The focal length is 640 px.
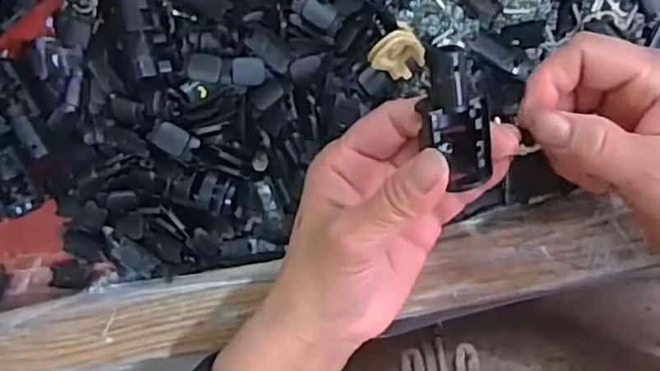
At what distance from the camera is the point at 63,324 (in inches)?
13.71

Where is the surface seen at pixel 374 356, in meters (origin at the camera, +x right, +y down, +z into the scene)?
(0.026, 0.100, 0.367)

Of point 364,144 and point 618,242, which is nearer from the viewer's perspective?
point 364,144

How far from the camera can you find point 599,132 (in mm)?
235

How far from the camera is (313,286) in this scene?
255 millimetres

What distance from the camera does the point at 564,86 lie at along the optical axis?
0.254m

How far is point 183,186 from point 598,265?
216 millimetres

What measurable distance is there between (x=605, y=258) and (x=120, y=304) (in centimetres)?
25.7

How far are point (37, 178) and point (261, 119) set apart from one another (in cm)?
12.7

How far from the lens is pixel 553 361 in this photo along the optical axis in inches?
13.28

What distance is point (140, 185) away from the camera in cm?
34.4

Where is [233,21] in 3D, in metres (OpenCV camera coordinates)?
(-0.047, -0.080, 0.315)

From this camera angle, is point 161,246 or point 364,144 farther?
point 161,246

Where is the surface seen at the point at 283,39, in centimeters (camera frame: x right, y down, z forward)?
(-2.2, -7.0, 31.0)

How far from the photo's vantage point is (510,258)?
32.6 centimetres

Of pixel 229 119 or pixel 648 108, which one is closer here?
pixel 648 108

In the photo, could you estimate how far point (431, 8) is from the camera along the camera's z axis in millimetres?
317

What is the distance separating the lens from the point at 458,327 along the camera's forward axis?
1.222ft

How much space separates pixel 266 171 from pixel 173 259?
0.228 feet

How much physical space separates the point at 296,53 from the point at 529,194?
0.139 m

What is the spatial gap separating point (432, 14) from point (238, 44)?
9.7 cm
